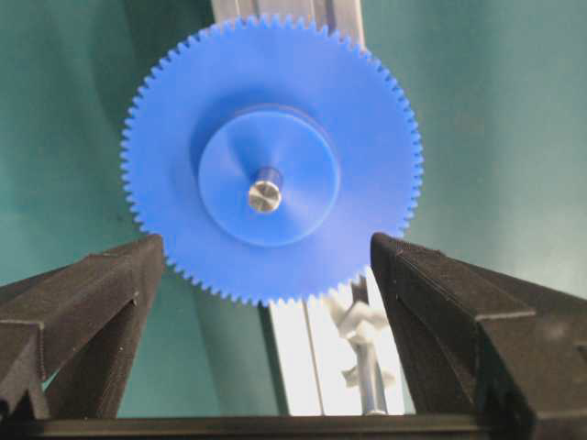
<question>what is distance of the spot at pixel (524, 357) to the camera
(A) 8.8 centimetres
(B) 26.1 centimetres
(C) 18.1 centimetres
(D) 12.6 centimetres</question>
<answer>A</answer>
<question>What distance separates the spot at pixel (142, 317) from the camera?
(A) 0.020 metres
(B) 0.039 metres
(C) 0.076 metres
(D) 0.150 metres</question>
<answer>D</answer>
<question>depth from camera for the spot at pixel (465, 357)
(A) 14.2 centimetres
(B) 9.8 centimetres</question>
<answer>B</answer>
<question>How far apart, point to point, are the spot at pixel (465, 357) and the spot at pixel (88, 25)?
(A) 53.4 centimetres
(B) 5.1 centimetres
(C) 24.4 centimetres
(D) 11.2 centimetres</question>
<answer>C</answer>
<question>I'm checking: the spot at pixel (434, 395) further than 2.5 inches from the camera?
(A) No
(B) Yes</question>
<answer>B</answer>
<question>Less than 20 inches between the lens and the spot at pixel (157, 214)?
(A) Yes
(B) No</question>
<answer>A</answer>
